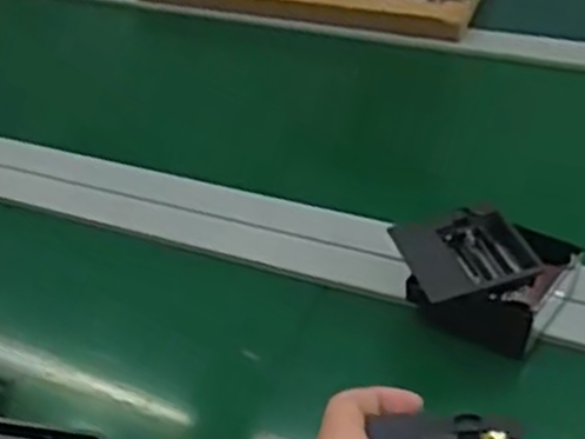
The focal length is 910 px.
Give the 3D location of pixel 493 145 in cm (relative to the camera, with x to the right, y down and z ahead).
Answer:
(26.5, -9.5, 130.7)

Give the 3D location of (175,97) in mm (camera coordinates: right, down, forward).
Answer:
(-166, -170, 1300)

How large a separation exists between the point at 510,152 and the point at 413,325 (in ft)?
2.156

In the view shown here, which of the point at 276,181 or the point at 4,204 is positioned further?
the point at 276,181

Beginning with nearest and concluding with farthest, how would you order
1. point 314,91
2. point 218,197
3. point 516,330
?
point 516,330, point 218,197, point 314,91

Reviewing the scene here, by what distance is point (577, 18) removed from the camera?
1443 mm

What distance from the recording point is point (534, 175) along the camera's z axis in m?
1.306

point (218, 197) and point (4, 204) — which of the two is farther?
point (218, 197)

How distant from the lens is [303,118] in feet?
4.343

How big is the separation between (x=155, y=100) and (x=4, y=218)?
401 mm

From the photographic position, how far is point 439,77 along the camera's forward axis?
1290 mm

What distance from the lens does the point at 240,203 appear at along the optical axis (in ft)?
3.438

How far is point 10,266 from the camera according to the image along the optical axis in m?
0.971

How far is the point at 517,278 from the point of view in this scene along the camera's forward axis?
64.2cm

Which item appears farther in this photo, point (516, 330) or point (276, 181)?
point (276, 181)

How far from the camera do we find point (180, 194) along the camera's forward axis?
3.485 ft

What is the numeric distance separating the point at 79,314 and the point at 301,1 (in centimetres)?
45.2

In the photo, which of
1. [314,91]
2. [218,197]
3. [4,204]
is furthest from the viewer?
[314,91]

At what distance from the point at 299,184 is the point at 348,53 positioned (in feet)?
0.658

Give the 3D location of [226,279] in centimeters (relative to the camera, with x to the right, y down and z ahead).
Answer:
(-7.4, 6.7, 101.3)

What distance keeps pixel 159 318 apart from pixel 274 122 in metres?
0.408

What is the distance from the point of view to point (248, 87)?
1299mm

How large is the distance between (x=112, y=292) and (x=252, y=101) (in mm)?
415
